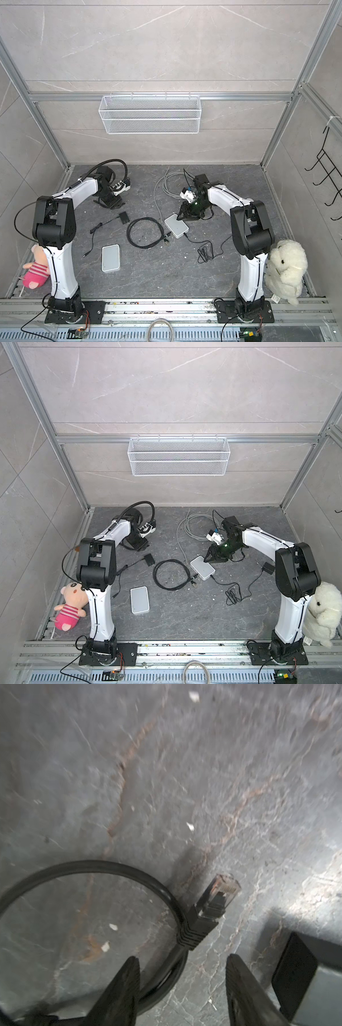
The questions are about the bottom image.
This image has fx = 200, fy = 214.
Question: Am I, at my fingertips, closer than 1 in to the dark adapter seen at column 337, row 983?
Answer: no

